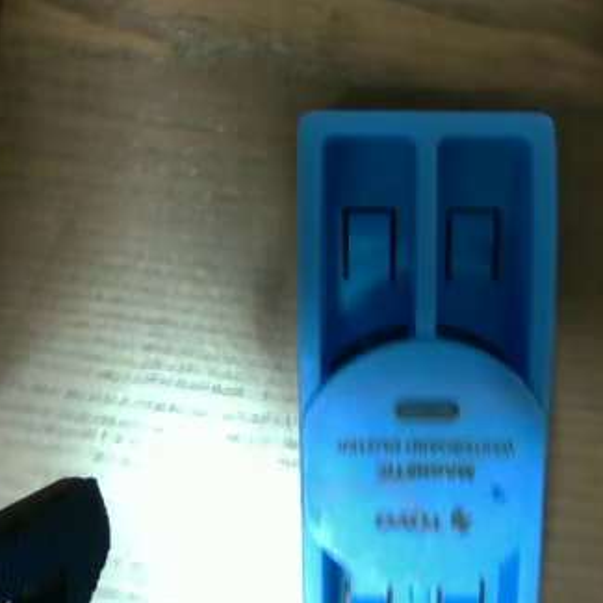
Only counting the approach direction, the blue case at <425, 182> is forward of the fingertip plane by 0.048 m.
The lateral shift required before the jaws line up with the blue case at <425, 182> is 0.009 m to the right.
